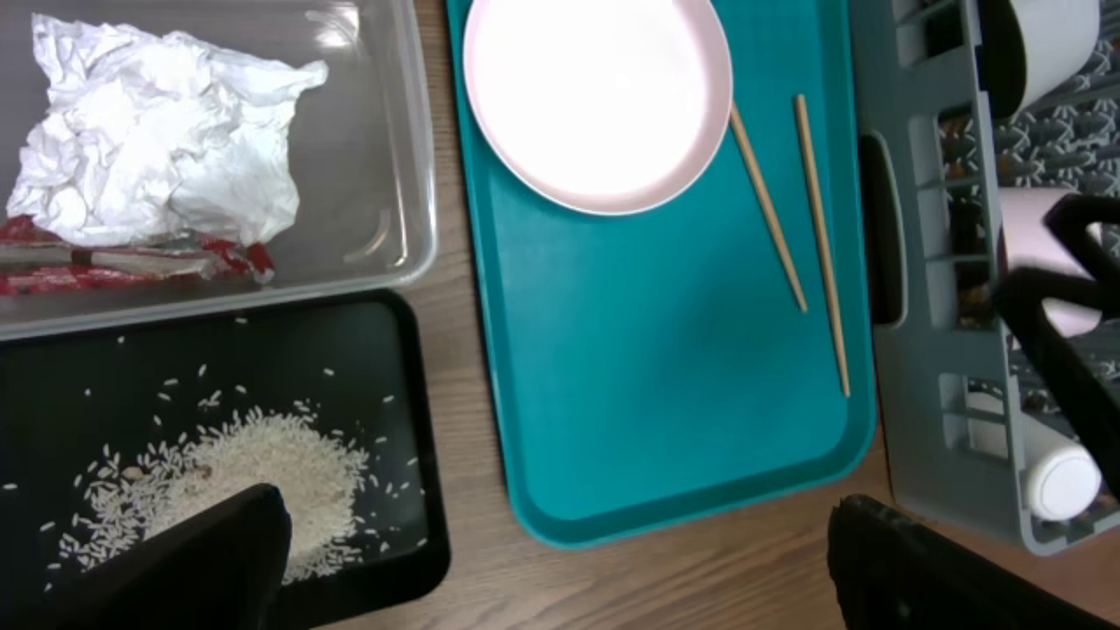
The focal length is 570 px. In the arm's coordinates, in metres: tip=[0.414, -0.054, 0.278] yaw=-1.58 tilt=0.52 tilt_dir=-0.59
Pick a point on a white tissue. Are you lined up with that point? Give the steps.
White tissue: at (153, 156)
Going straight down, the gripper lands at: (427, 355)
Gap right in the picture: about -0.138 m
Gap up in the picture: about 0.106 m
Picture right, in the arm's axes = (cos(yaw), sin(yaw)) = (cos(-1.58), sin(-1.58)) = (-0.009, -1.000)
Picture up, in the arm's axes = (-sin(yaw), cos(yaw)) = (1.000, -0.009)
Move = gap right * picture right + gap up * picture up = -0.138 * (-0.009, -1.000) + 0.106 * (1.000, -0.009) = (0.107, 0.137) m
New position = tip + move = (0.414, -0.054) + (0.107, 0.137) = (0.521, 0.083) m
Distance to move = sqrt(0.107^2 + 0.137^2) = 0.174 m
Lined up (within 0.02 m)? 0.174 >= 0.02, so no
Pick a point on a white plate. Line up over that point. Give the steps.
White plate: at (597, 72)
Going straight down, the gripper lands at: (427, 355)
Gap right in the picture: about 0.111 m
Gap up in the picture: about 0.191 m
Picture right, in the arm's axes = (cos(yaw), sin(yaw)) = (cos(-1.58), sin(-1.58)) = (-0.009, -1.000)
Picture up, in the arm's axes = (-sin(yaw), cos(yaw)) = (1.000, -0.009)
Move = gap right * picture right + gap up * picture up = 0.111 * (-0.009, -1.000) + 0.191 * (1.000, -0.009) = (0.190, -0.113) m
New position = tip + move = (0.414, -0.054) + (0.190, -0.113) = (0.604, -0.167) m
Distance to move = sqrt(0.190^2 + (-0.113)^2) = 0.221 m
Lined up before moving (within 0.02 m)? 0.221 >= 0.02, so no
